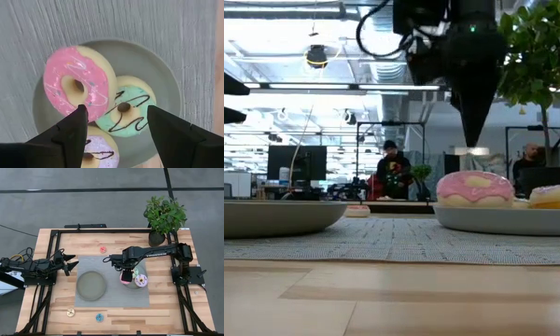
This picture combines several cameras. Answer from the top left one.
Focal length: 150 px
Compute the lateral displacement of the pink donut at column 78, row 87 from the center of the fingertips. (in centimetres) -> Left by 3.6 cm
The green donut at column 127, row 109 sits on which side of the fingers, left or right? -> Right
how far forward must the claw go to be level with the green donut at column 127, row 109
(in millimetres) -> 76 mm
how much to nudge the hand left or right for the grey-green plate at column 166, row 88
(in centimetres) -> Right by 7.7 cm
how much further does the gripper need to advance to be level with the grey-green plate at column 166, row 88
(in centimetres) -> 10.0 cm
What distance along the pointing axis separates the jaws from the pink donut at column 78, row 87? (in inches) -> 1.9 in
